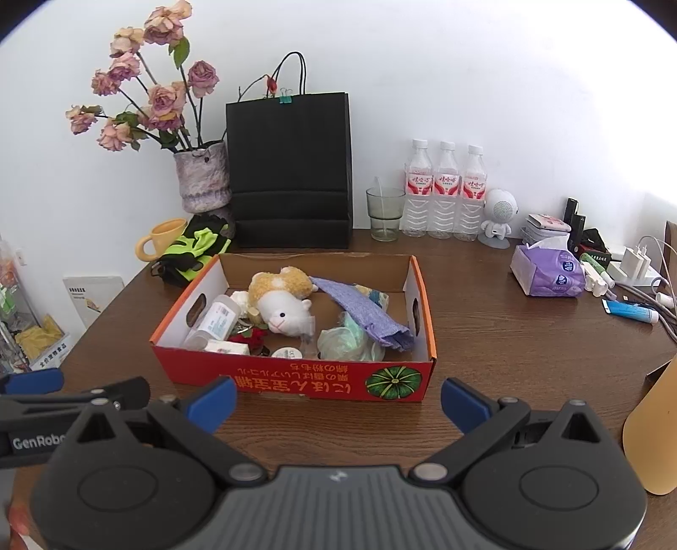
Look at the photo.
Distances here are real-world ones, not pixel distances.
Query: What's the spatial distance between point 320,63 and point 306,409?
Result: My estimate is 66.6 centimetres.
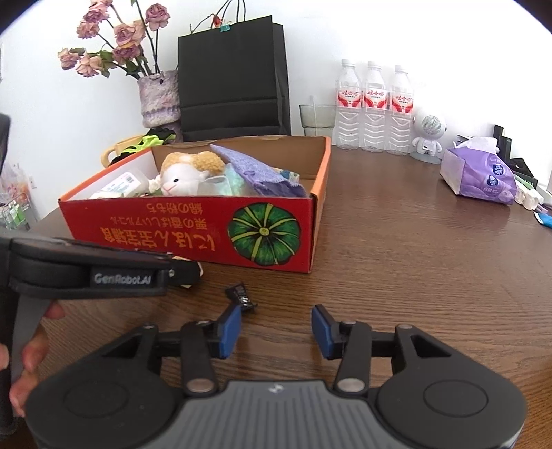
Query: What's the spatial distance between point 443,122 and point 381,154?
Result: My estimate is 18.2 centimetres.
